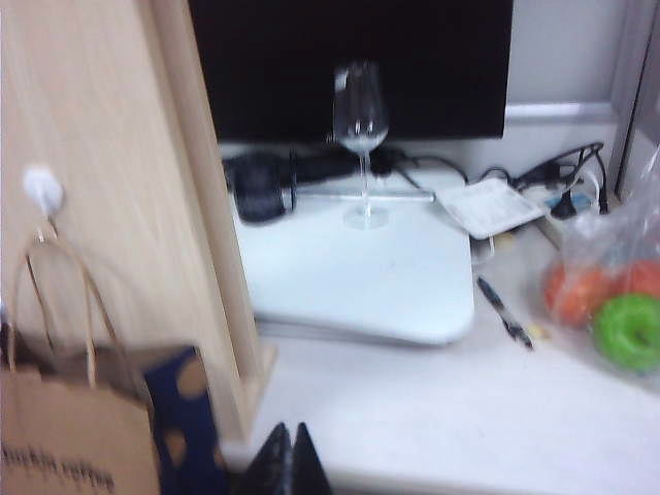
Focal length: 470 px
I'm teleoperating. How do I nudge the gripper in its own frame to get to the bag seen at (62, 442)? No need to be exact. left: 21 centimeters, down: 24 centimeters and forward: 16 centimeters
How far does the hand have to reach forward to get level with the board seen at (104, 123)? No need to be exact. 24 centimeters
How far is the fingertip position from the hook? No need to be exact. 32 centimeters
Where is the board left-right relative to the gripper fingers, and how far? No need to be exact. left: 15 centimeters
